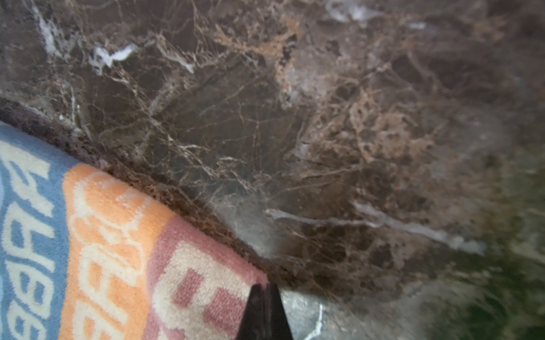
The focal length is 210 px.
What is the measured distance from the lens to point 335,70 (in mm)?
84

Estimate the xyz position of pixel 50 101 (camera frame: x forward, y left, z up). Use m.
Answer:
(0.121, 0.134, 0.039)

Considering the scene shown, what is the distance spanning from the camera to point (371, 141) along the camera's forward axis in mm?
84

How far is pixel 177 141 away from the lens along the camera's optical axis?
0.341 feet

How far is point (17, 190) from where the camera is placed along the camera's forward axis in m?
0.12

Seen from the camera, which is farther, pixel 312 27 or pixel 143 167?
pixel 143 167

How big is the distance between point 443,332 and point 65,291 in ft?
0.68

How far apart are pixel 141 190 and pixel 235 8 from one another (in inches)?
3.81

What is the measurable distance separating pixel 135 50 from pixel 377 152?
12.1 centimetres

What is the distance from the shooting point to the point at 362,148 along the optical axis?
0.09 meters

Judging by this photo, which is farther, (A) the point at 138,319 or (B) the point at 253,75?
(A) the point at 138,319

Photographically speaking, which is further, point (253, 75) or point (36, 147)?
point (36, 147)

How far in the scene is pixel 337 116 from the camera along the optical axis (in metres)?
0.09

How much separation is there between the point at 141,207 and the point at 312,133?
87 mm

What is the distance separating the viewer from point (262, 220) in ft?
0.32

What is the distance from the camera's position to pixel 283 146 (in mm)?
92

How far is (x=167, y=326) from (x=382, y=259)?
9.9cm

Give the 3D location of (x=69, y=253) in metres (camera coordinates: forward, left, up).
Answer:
(0.120, 0.124, -0.048)

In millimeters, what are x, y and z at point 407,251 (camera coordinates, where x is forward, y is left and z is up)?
(85, -54, -31)

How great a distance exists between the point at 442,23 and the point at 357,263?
0.287 feet

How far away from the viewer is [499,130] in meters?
0.07
